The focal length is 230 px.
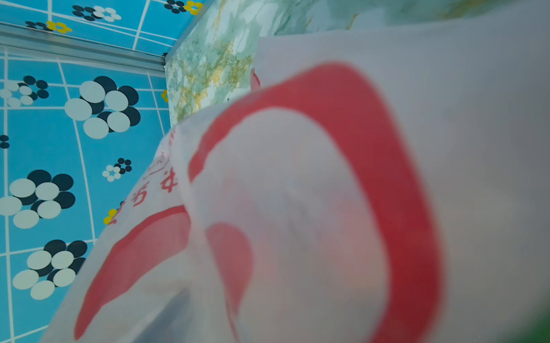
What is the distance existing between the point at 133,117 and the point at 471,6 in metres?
0.654

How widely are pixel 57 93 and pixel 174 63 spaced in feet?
0.852

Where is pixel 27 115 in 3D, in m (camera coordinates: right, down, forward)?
(-0.501, -0.107, 0.459)

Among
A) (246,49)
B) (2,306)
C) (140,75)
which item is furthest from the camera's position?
(140,75)

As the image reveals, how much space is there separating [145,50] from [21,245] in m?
0.466

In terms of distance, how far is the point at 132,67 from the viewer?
1.873 ft

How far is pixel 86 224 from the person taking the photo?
518 mm

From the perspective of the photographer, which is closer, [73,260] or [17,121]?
[17,121]

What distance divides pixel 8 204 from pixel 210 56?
0.480 meters

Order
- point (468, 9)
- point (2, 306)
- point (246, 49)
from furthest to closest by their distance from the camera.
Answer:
1. point (2, 306)
2. point (246, 49)
3. point (468, 9)

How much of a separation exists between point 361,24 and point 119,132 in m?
0.590

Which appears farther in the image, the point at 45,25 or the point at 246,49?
the point at 45,25

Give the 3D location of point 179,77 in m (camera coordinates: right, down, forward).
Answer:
(-0.203, -0.188, 0.485)

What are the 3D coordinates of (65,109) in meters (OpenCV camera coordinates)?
(-0.459, -0.128, 0.497)

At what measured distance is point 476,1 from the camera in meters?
0.132

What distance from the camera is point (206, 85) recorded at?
1.287 ft

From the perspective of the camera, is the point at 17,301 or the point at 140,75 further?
the point at 140,75

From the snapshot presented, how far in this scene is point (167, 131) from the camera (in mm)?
635

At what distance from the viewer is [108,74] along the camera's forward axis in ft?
1.794

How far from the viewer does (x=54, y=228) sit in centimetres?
48.5

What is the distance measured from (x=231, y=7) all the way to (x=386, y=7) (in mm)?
229

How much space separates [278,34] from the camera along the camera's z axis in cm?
25.2

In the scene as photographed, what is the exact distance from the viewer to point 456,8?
0.139m
